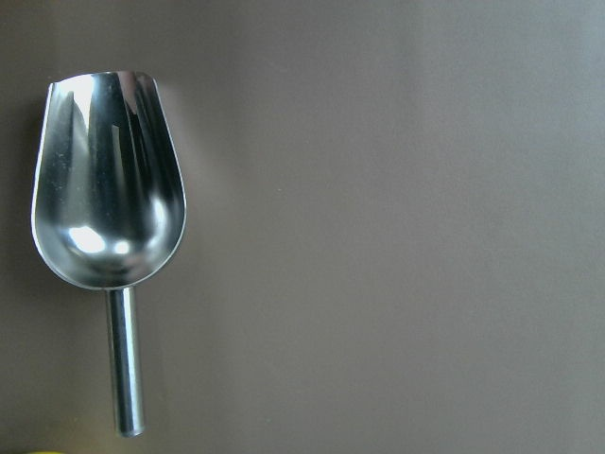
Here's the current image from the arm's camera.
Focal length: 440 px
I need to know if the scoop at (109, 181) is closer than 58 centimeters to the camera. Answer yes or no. yes
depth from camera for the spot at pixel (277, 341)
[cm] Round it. It's about 34 centimeters away.
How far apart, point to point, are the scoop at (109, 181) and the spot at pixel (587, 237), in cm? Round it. It comes to 36 centimeters.
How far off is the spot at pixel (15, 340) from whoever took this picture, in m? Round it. I'd say 0.33 meters.
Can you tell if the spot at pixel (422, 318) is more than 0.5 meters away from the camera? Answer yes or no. no
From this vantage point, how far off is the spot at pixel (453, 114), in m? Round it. Somewhere near 0.32 meters.
